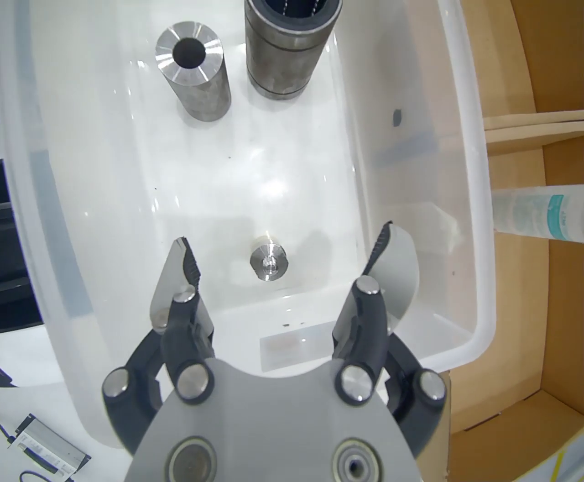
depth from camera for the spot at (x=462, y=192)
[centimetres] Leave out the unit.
9.7
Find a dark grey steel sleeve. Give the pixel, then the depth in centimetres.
(x=292, y=45), 11.0 centimetres
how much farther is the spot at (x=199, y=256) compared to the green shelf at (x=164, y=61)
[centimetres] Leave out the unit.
Not in frame
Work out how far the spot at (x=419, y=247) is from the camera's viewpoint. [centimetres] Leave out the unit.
13.3
